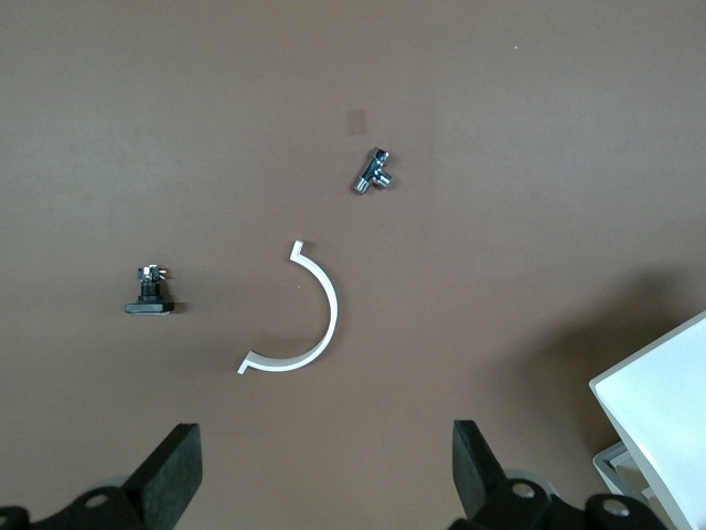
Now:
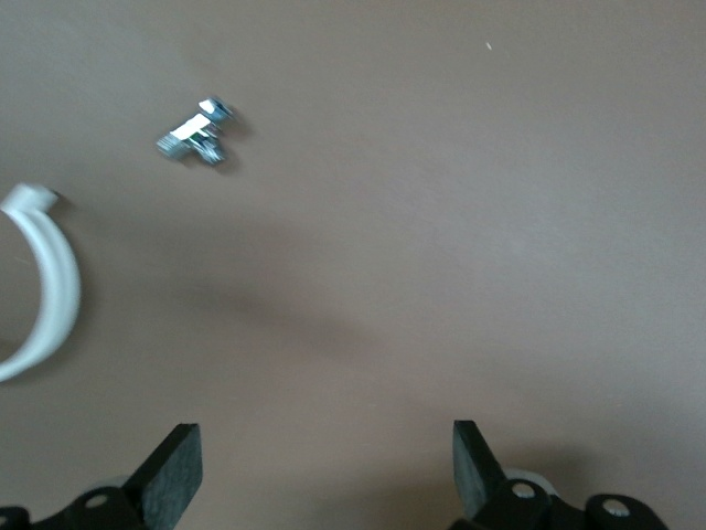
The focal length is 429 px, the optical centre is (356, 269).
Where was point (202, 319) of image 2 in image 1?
[411, 279]
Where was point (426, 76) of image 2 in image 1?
[486, 82]
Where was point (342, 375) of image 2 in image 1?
[506, 279]
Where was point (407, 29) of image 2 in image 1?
[465, 60]
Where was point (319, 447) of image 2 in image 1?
[508, 329]
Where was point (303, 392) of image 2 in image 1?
[486, 298]
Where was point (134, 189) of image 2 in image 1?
[345, 220]
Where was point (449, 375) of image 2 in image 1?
[571, 252]
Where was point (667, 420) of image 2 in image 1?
out of view
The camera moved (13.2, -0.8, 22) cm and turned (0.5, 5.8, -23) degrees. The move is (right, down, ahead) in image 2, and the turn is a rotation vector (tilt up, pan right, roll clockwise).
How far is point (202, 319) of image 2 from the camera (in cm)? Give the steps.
In image 1: (411, 279)
Lens distortion: small
Corrected for the turn = (411, 279) rotated by (-0.5, -5.8, 23) degrees = (359, 295)
Disparity in x = 359 - 202 = 157 px
Pixels from centre = 359 - 356 = 3 px
Depth = (focal length * move right - pixels from centre * move ahead) / disparity = (429 * 13.2 - 3 * 22) / 157 = (5662.8 - 66) / 157 = 5596.8 / 157 = 35.6 cm
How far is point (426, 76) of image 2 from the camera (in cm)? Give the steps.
In image 1: (486, 82)
Lens distortion: small
Corrected for the turn = (486, 82) rotated by (-0.5, -5.8, 23) degrees = (500, 147)
Disparity in x = 500 - 426 = 74 px
Pixels from centre = 500 - 356 = 144 px
Depth = (focal length * move right - pixels from centre * move ahead) / disparity = (429 * 13.2 - 144 * 22) / 74 = (5662.8 - 3168) / 74 = 2494.8 / 74 = 33.7 cm
